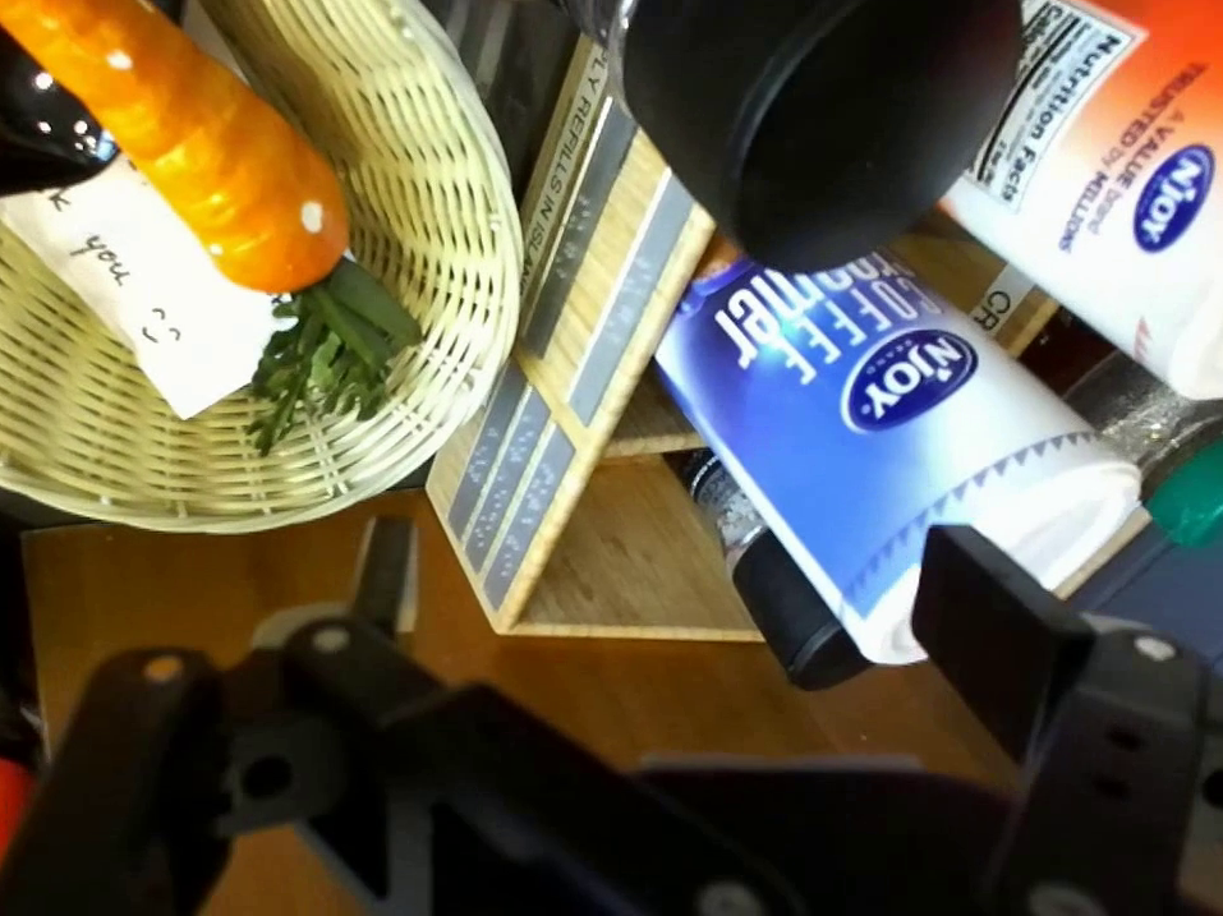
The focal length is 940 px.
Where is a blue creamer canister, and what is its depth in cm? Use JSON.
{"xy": [869, 436], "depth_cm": 22.7}
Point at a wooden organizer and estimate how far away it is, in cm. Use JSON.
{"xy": [626, 560], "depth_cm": 41.4}
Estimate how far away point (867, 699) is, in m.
0.398
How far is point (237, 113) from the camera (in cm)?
21.9
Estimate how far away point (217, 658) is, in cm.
32.8
